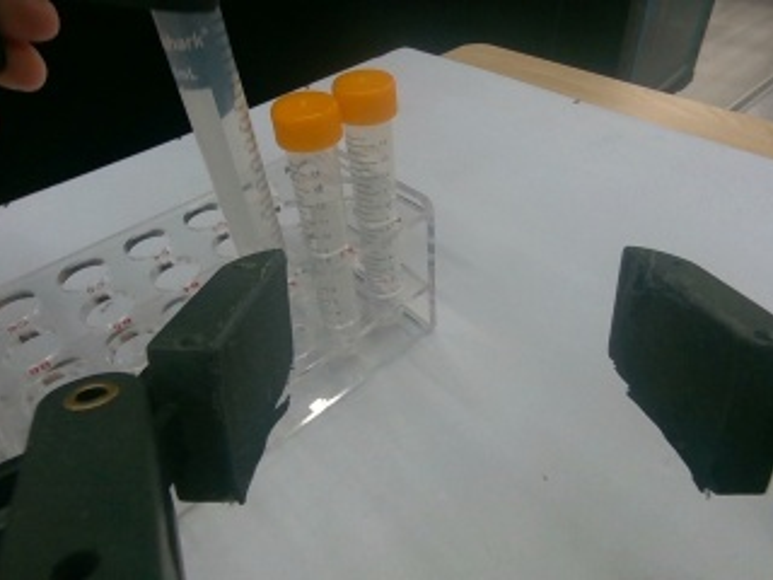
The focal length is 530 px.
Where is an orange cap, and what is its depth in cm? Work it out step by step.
Position in the image: (363, 88)
Edge pixels: (339, 99), (395, 94)
Size in the image = √((395 − 339)² + (99 − 94)²) = 56 px
Actual size ≈ 1.8 cm
Depth = focal length × actual size / size in the image = 530 × 1.8 / 56 = 17.0 cm
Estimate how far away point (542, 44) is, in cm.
133.2
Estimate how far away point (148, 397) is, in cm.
7.0
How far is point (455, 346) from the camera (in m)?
0.244
